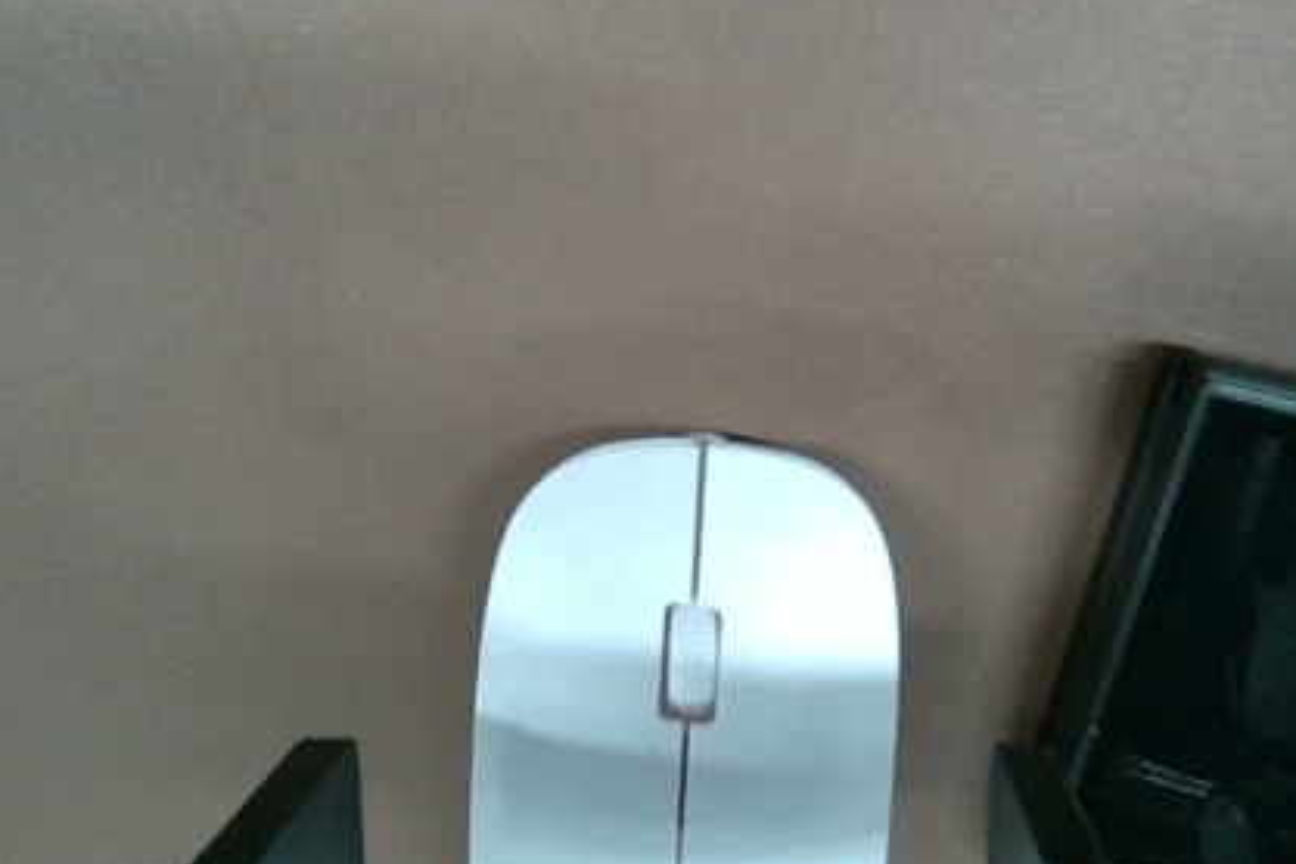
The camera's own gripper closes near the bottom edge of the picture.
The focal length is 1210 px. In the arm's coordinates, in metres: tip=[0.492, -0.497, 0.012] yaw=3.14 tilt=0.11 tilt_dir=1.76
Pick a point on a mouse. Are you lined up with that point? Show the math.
Mouse: pixel (685, 762)
Going straight down, the gripper lands at: (673, 826)
Offset right in the picture ≈ 0.002 m
Offset up in the picture ≈ 0.014 m
Picture right, in the arm's axes = (cos(yaw), sin(yaw)) = (cos(3.14), sin(3.14)) = (-1.000, 0.002)
Picture up, in the arm's axes = (-sin(yaw), cos(yaw)) = (-0.002, -1.000)
Move = offset right × picture right + offset up × picture up = 0.002 × (-1.000, 0.002) + 0.014 × (-0.002, -1.000) = (-0.002, -0.014) m
New position = tip + move = (0.492, -0.497) + (-0.002, -0.014) = (0.490, -0.511) m
Distance to move = √((-0.002)² + (-0.014)²) = 0.014 m
Lined up (within 0.02 m)? 0.014 < 0.02, so yes
